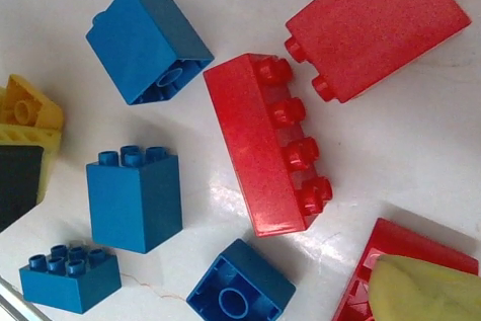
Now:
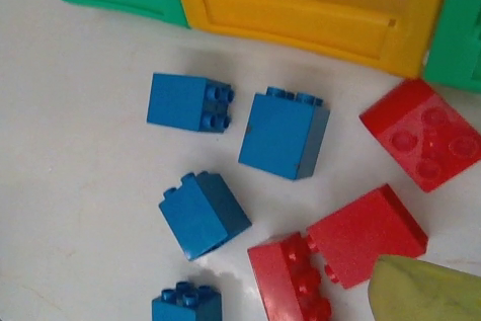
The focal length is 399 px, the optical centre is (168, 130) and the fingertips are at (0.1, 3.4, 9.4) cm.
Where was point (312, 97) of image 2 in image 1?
out of view
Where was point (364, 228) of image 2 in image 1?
[370, 6]
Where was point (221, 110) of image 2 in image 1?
out of view
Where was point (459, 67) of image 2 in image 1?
out of view
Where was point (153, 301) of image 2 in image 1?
[88, 166]
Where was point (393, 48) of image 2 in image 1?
out of view
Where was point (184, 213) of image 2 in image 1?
[118, 39]
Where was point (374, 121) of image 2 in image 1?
out of view
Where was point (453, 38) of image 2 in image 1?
out of view
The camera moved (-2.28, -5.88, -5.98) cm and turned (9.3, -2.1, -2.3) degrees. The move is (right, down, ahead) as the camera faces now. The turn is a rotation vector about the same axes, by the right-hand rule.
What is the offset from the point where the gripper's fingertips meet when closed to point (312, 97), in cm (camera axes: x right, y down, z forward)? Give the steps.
In image 1: out of view, so can't triangulate
Depth ≈ 19.5 cm
Right of the camera = (x - centre x) · depth / focal length = (312 - 168) · 19.5 / 399 = 7.0 cm
Down from the camera = (y - centre y) · depth / focal length = (97 - 130) · 19.5 / 399 = -1.6 cm
From the fingertips = (right, down, depth) - fingertips = (7.0, -1.6, 19.5) - (0.1, 3.4, 9.4) = (6.9, -5.0, 10.1) cm
Between the fingers? no
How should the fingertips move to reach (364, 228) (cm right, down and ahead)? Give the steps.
In image 1: (370, 6)
Lens distortion: small
Without the rotation = (370, 6) rotated by (-9.3, 2.1, 2.3) degrees = (385, 81)
Parallax in y = 81 - 228 = -147 px
Pixels from centre = 81 - 130 = -49 px
Depth = (focal length · move down - pixels from centre · move ahead) / parallax = (399 · (-5.88) - (-49) · (-5.98)) / (-147) = (-2346.12 - 293.02) / (-147) = -2639.14 / (-147) = 18.0 cm
Right of the camera = (x - centre x) · depth / focal length = (364 - 168) · 18.0 / 399 = 8.8 cm
Down from the camera = (y - centre y) · depth / focal length = (228 - 130) · 18.0 / 399 = 4.4 cm
From the fingertips = (right, down, depth) - fingertips = (8.8, 4.4, 18.0) - (0.1, 3.4, 9.4) = (8.7, 1.0, 8.6) cm
Between the fingers? no
